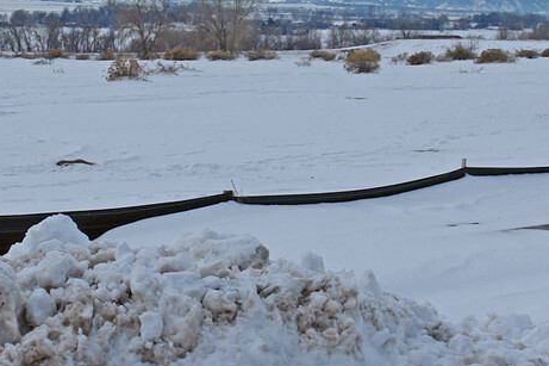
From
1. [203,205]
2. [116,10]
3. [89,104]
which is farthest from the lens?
[116,10]

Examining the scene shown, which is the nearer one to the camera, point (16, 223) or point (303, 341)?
point (303, 341)

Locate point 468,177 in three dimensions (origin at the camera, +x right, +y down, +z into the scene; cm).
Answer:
(258, -8, 973)

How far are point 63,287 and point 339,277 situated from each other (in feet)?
5.29

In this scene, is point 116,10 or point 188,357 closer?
point 188,357

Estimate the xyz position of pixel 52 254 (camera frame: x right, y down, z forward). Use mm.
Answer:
(-1240, 400, 4149)

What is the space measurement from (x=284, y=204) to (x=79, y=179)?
3.52 metres

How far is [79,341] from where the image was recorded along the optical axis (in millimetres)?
3653

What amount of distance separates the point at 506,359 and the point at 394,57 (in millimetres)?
30485

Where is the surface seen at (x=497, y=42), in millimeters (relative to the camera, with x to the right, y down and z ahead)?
(16394, -10343, 53725)

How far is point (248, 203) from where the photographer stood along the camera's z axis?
8.32 m

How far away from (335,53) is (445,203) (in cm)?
2804

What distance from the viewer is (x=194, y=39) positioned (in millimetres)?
47045

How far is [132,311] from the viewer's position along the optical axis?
3.81 m

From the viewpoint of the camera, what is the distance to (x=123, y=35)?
4980cm

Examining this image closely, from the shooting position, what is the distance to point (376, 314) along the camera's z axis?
413cm

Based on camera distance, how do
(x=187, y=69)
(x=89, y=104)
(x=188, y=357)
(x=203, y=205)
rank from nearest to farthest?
(x=188, y=357), (x=203, y=205), (x=89, y=104), (x=187, y=69)

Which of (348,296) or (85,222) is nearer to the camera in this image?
(348,296)

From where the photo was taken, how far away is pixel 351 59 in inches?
1096

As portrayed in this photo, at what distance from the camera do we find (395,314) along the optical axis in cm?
427

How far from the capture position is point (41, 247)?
15.2ft

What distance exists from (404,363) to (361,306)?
414 millimetres

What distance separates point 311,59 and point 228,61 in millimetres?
3670
